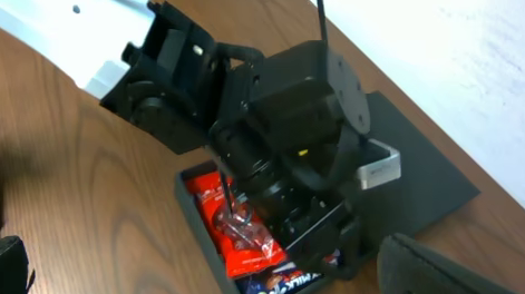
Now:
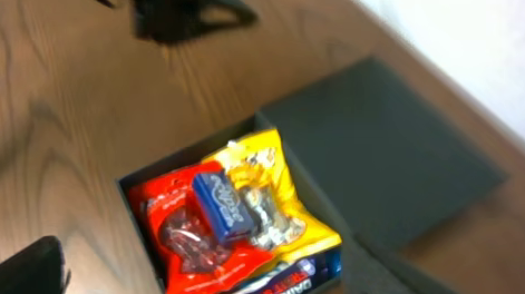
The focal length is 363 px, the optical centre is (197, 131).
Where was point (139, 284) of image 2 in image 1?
[185, 265]
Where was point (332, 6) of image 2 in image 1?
[337, 51]
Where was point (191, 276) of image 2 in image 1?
[246, 252]
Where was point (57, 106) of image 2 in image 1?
[104, 110]
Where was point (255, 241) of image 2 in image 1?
hidden
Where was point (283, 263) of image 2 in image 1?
hidden
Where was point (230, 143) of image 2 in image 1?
hidden
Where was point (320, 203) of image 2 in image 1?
hidden
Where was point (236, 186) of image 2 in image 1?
hidden
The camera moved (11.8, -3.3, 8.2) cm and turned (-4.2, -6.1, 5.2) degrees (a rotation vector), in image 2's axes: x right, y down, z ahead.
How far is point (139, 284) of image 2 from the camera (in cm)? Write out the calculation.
In image 1: (185, 265)
Lens distortion: small
Corrected for the turn = (185, 265) rotated by (4.2, 6.1, -5.2) degrees = (234, 235)
Shift in x = 234 − 139 = 95 px
Pixels from centre = 234 − 197 = 37 px
Depth = (focal length × move right − pixels from centre × move ahead) / shift = (363 × 11.8 − 37 × 8.2) / 95 = (4283.4 − 303.4) / 95 = 3980 / 95 = 41.9 cm
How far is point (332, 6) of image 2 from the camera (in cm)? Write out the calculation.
In image 1: (337, 51)
Lens distortion: small
Corrected for the turn = (337, 51) rotated by (4.2, 6.1, -5.2) degrees = (377, 3)
Shift in x = 377 − 332 = 45 px
Pixels from centre = 377 − 197 = 180 px
Depth = (focal length × move right − pixels from centre × move ahead) / shift = (363 × 11.8 − 180 × 8.2) / 45 = (4283.4 − 1476) / 45 = 2807.4 / 45 = 62.4 cm
